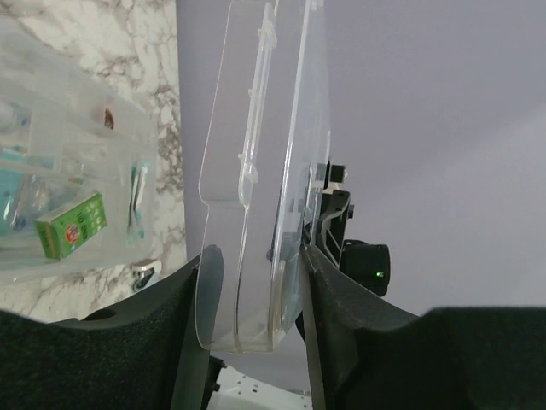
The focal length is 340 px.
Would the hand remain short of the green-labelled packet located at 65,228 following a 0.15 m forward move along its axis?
no
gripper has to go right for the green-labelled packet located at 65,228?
no
